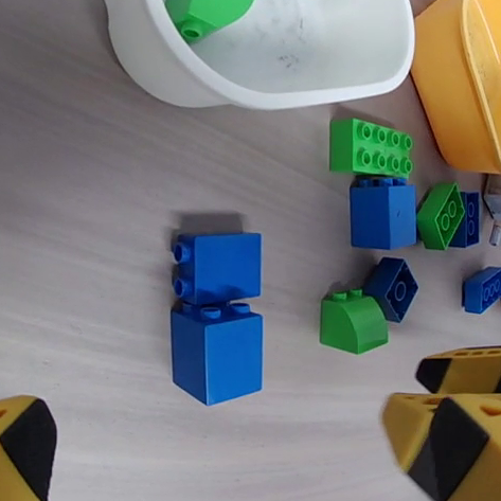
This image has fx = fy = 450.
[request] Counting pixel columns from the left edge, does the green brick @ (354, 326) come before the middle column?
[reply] No
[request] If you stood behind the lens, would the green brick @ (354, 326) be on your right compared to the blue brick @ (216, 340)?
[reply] Yes
